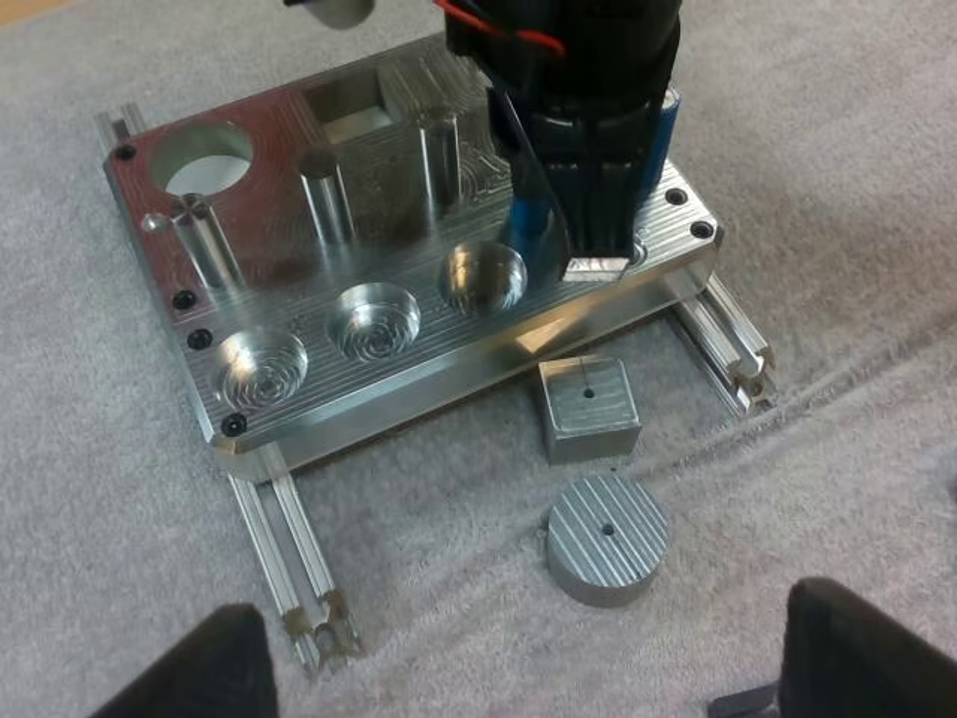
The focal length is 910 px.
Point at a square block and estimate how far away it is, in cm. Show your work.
Position in the image: (589, 412)
Opposite edges: (581, 358), (596, 458)
Size in the image = √((596 − 581)² + (458 − 358)²) = 101 px
Actual size ≈ 4.7 cm
Depth = focal length × actual size ÷ size in the image = 910 × 4.7 ÷ 101 = 42.3 cm
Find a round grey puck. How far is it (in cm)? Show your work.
Position in the image: (606, 524)
Opposite edges: (607, 479), (607, 606)
Size in the image = 606 − 479 = 127 px
Actual size ≈ 5.2 cm
Depth = focal length × actual size ÷ size in the image = 910 × 5.2 ÷ 127 = 37.3 cm
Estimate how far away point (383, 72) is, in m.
0.468
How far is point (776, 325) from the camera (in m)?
0.459
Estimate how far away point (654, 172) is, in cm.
42.1
